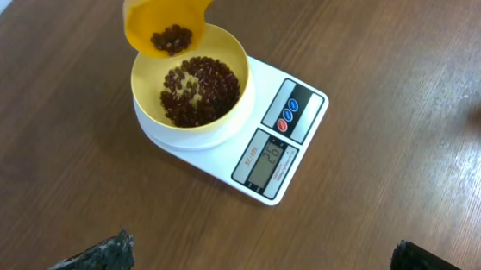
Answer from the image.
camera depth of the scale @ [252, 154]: 0.324 meters.
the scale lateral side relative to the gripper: Left.
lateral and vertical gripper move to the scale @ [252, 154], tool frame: 0.017 meters left; 0.069 meters down.
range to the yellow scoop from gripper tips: 0.210 meters.
